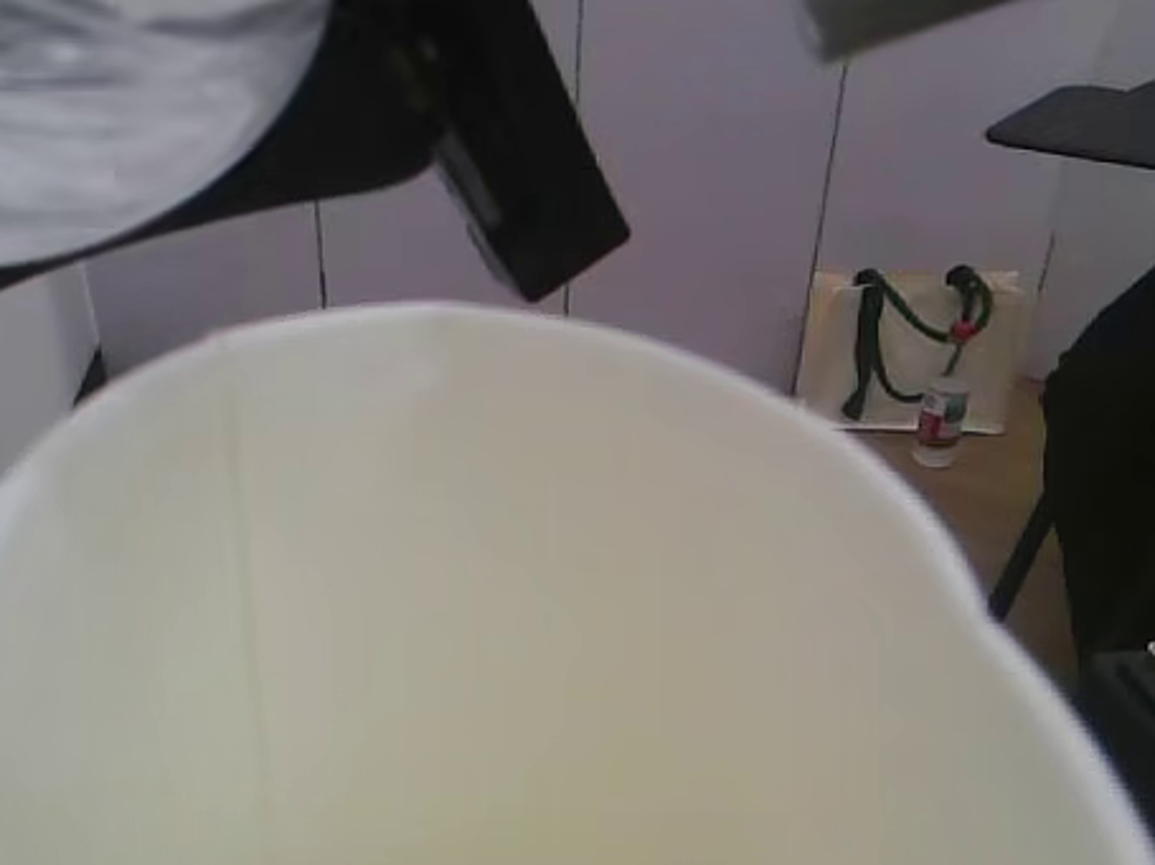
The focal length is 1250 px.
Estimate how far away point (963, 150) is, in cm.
195.1
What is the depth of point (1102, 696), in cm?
33.7
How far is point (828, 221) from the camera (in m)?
1.993
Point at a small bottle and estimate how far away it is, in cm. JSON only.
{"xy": [943, 409], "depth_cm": 195.2}
